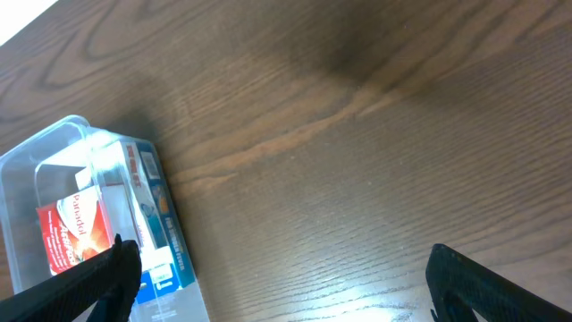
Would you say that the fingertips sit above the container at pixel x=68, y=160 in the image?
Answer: No.
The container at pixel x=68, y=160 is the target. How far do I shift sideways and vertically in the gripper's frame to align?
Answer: Left: 24.3 cm; down: 6.3 cm.
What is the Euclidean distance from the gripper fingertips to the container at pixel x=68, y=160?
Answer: 33.3 cm.
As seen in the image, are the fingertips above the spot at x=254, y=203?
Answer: No.
